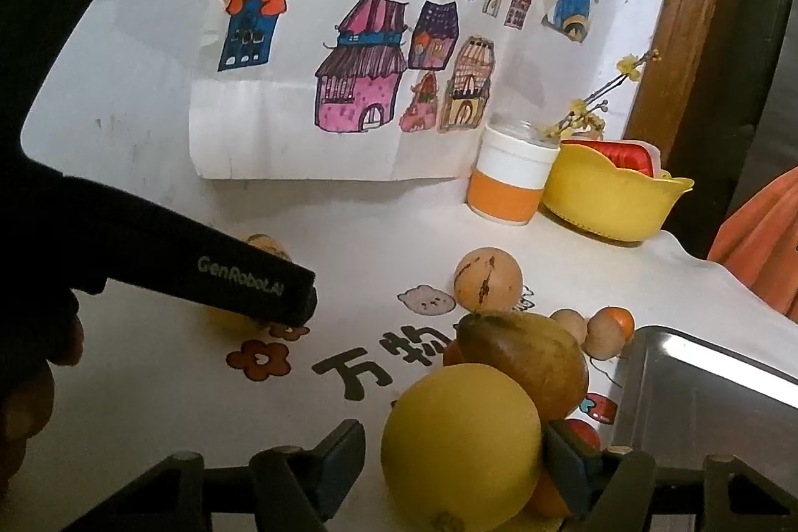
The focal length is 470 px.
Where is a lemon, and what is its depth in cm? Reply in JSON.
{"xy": [464, 434], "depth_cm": 12.0}
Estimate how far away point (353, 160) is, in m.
0.346
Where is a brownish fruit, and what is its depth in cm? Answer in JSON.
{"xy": [529, 348], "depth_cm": 17.7}
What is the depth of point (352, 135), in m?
0.333
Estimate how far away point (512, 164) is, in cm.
44.3
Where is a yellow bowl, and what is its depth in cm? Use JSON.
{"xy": [609, 201], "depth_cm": 47.6}
